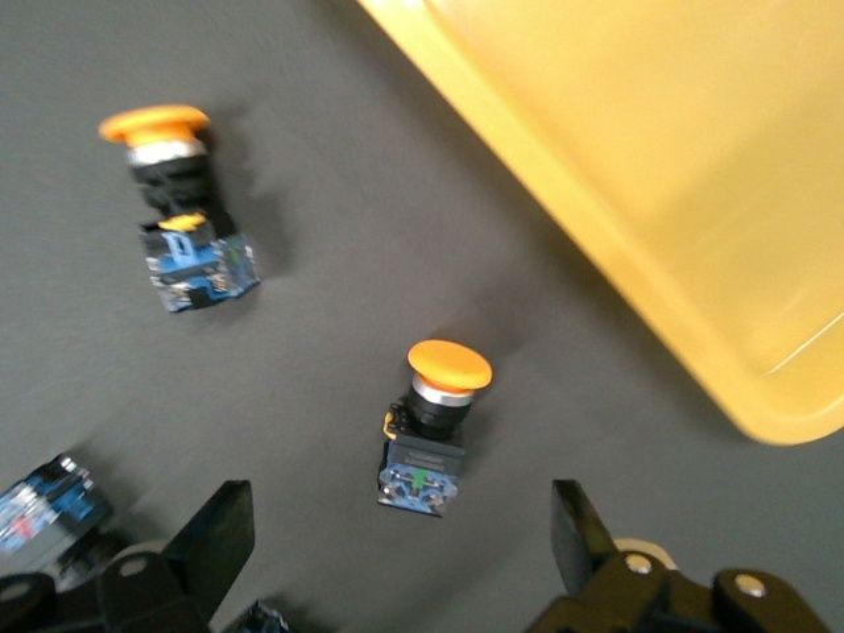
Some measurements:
The yellow-capped button @ (x=450, y=365) — real length? [millimeters] Reply in plain English.
Estimated 38 millimeters.
How far off is the yellow-capped button @ (x=450, y=365) from whoever took this picture? [millimeters] Reply in plain English.
The camera is 226 millimeters from the yellow-capped button @ (x=450, y=365).
